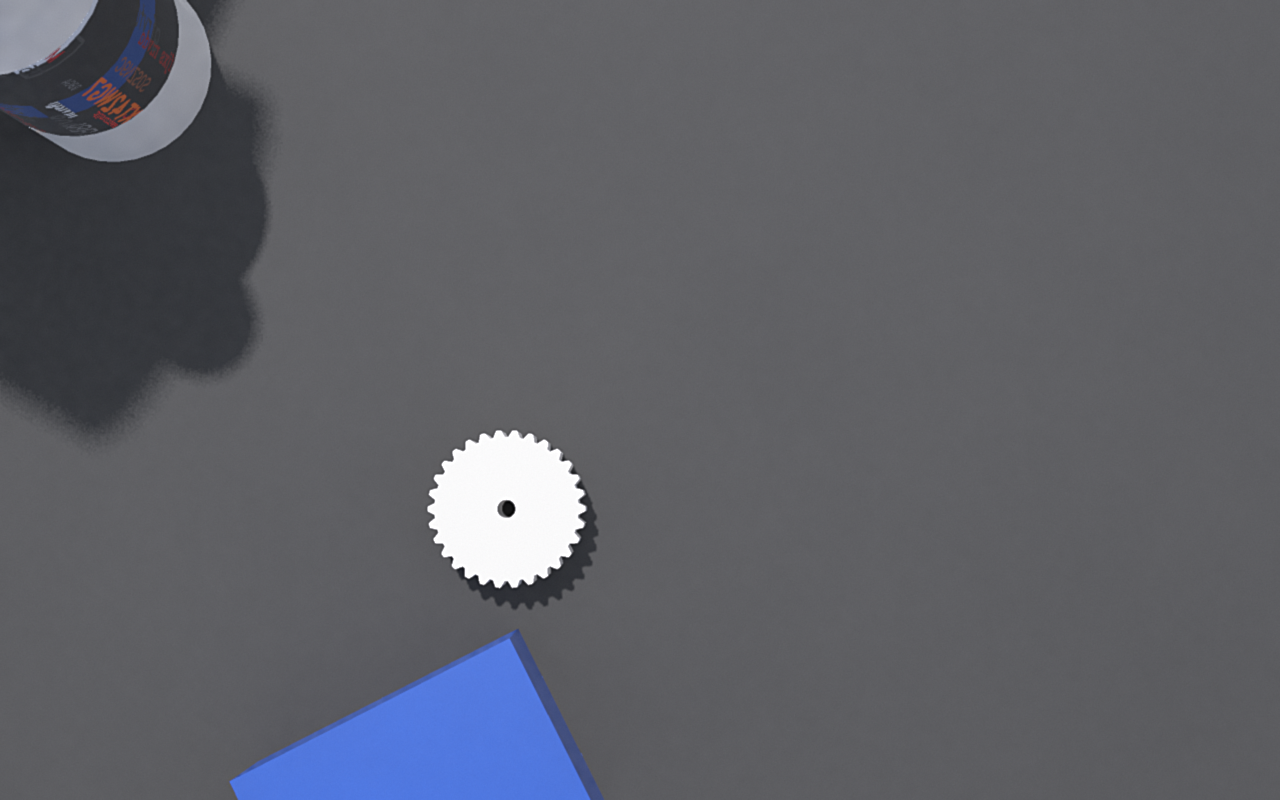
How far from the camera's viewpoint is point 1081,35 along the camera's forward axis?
568mm

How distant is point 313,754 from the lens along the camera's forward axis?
0.518 m

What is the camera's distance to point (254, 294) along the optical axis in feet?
1.849

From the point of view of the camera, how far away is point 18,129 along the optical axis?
1.857 feet

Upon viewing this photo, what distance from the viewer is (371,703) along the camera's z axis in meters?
0.557

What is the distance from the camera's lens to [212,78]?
567mm

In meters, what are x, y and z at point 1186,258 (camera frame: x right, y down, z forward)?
(0.168, -0.044, 0.565)

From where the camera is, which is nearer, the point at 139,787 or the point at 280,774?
the point at 280,774

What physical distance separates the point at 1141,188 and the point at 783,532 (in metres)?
0.153

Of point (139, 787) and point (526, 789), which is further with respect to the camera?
point (139, 787)

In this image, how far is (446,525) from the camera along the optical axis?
1.771 ft

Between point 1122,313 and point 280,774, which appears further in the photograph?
point 1122,313

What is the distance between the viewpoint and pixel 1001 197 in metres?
0.566

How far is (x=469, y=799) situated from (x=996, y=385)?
20.1cm

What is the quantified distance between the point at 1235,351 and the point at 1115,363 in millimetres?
37

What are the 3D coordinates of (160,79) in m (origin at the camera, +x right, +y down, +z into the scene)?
(-0.136, -0.091, 0.521)

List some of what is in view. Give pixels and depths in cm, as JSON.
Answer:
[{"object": "gear", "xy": [484, 520], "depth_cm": 54.0}]

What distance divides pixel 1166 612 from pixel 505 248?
23.1 cm
